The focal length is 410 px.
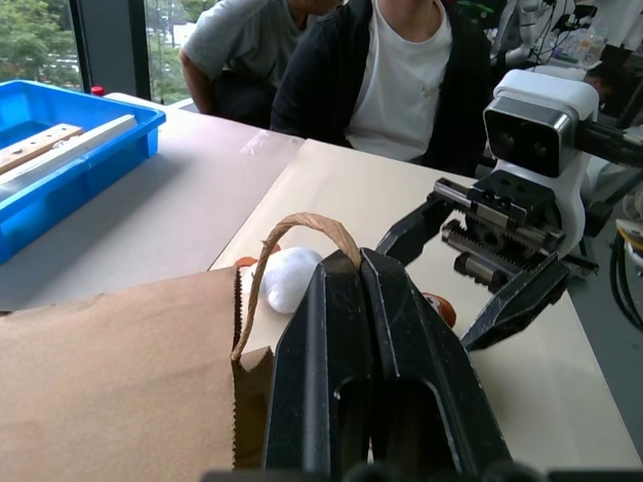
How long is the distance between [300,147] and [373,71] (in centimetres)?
31.0

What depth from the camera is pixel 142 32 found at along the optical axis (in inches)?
47.45

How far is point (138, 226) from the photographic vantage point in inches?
17.68

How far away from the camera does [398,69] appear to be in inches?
34.82

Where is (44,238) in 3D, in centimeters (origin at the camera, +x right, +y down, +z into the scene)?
(-28.4, -0.3, 40.9)

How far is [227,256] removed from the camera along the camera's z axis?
16.85 inches

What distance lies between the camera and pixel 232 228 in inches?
18.58

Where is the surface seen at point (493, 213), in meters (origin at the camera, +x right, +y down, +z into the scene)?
(0.091, -0.015, 0.215)

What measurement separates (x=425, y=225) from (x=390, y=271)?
159 mm

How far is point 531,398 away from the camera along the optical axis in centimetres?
33.0

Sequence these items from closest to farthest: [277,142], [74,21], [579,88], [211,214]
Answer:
[579,88] < [211,214] < [277,142] < [74,21]

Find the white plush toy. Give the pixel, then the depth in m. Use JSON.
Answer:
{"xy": [287, 278], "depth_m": 0.346}

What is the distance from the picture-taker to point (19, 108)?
59.2 cm

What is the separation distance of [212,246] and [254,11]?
104.2 centimetres

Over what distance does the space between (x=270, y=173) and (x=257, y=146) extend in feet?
0.336

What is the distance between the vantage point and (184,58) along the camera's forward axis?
1.245 m

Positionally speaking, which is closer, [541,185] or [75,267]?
[541,185]

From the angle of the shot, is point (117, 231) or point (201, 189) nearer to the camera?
point (117, 231)
